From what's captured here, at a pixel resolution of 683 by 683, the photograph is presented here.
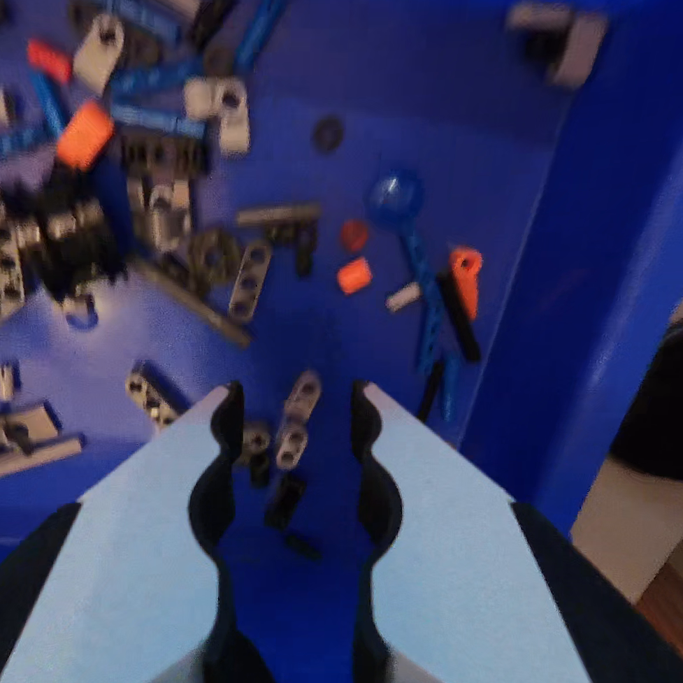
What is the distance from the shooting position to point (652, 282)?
13.8cm

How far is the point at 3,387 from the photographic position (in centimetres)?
17.0

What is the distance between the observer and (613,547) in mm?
230

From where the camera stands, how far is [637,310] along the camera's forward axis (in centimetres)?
13.9

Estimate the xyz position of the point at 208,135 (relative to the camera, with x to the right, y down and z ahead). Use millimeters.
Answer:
(-37, -52, 162)

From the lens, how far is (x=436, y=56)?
16.3 centimetres

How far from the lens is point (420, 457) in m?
0.103

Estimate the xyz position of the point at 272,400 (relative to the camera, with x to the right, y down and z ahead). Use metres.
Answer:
(-0.024, 0.022, 0.189)

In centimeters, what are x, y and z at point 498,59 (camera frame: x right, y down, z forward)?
(3.9, -6.8, 16.5)

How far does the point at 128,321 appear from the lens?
0.174 metres

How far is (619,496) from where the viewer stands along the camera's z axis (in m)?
0.221

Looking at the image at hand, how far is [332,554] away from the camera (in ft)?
0.696
